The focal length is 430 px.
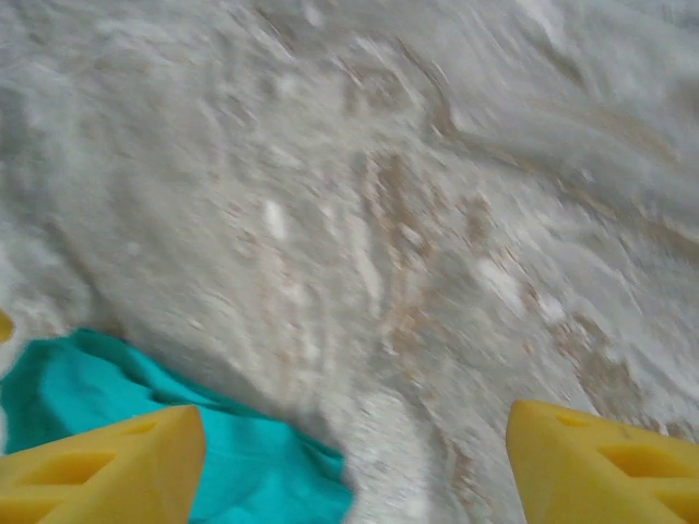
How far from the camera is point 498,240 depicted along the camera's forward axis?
0.26 m

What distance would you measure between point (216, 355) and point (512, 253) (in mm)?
201

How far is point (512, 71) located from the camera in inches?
11.60

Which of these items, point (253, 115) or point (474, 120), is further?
point (253, 115)

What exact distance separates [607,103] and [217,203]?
10.82 inches

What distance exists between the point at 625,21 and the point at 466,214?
0.17 meters

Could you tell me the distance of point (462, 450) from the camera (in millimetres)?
236

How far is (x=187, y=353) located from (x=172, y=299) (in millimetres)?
41

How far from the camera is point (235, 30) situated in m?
0.36

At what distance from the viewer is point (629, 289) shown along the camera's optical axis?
0.24m

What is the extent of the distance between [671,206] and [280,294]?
0.803ft

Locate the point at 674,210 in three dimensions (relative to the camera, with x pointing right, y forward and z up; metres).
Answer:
(0.190, 0.248, 0.031)

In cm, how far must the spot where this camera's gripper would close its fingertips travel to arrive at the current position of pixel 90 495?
5.1

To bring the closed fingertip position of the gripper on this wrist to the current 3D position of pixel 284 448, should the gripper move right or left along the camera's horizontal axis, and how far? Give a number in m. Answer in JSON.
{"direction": "left", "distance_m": 0.039}

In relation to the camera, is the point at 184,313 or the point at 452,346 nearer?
the point at 452,346

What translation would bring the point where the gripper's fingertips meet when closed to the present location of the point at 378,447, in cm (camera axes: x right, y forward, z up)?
(1.5, 15.3, -7.2)

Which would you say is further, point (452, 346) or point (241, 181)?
point (241, 181)

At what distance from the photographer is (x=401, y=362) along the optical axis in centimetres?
25.6

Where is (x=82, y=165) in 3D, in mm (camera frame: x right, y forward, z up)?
(-224, 353, 81)

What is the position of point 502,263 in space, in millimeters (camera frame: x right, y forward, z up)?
(93, 260, -1)

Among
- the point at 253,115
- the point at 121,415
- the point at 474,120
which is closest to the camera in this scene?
the point at 121,415

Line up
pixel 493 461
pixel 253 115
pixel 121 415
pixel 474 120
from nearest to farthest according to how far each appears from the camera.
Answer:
pixel 493 461 → pixel 121 415 → pixel 474 120 → pixel 253 115

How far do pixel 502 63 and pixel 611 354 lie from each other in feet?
0.67

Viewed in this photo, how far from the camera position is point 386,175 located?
0.29m

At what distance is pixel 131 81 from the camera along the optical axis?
14.47 inches

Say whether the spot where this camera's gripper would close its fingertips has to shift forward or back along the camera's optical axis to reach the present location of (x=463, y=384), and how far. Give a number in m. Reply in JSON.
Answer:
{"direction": "forward", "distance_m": 0.152}

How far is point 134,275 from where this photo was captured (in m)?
0.31
